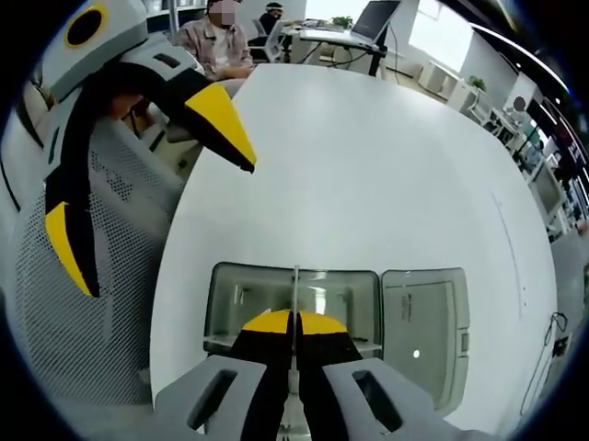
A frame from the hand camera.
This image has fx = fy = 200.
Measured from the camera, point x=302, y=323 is 9 cm away.
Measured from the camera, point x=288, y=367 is 6 cm away.
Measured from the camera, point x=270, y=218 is 19 cm away.
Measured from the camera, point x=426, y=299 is 13 cm away.
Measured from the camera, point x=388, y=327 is 12 cm away.
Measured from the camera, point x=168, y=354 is 12 cm away.
